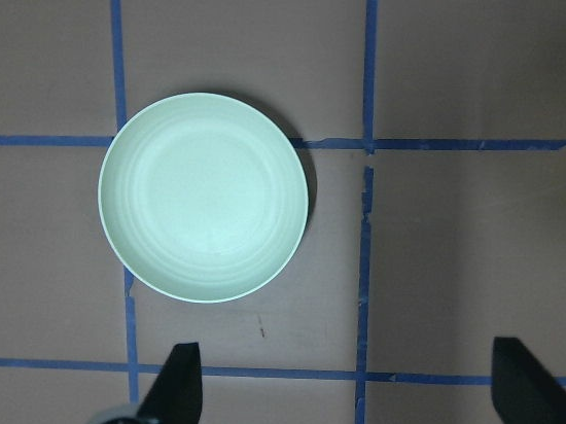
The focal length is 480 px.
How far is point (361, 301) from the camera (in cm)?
48.3
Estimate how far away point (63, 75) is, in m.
0.466
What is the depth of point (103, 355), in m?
0.510
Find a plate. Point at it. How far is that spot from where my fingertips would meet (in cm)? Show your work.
Where the fingertips would meet: at (343, 354), depth ≈ 16.0 cm
Plate: at (204, 191), depth ≈ 46.9 cm
Forward = object depth − fingertip depth = 46.9 − 16.0 = 30.9 cm
Right of the fingertips ≈ -11.3 cm
Down from the fingertips ≈ -4.9 cm
Total distance = √(forward² + right² + down²) = √(30.9² + (-11.3)² + (-4.9)²) = 33.3 cm
